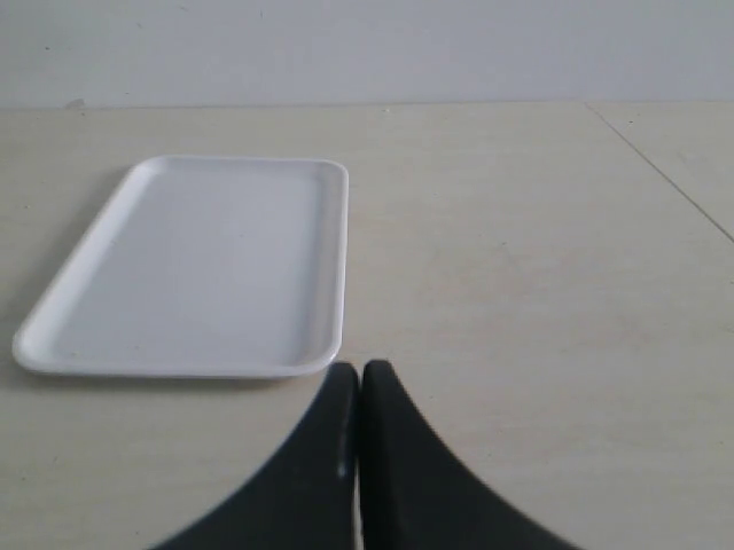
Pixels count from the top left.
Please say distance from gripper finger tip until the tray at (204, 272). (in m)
My estimate: 0.31 m.

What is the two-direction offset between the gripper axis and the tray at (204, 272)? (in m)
It's 0.11 m to the left and 0.09 m down in the gripper's frame.

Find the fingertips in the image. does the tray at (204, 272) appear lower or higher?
The tray at (204, 272) is higher in the image.

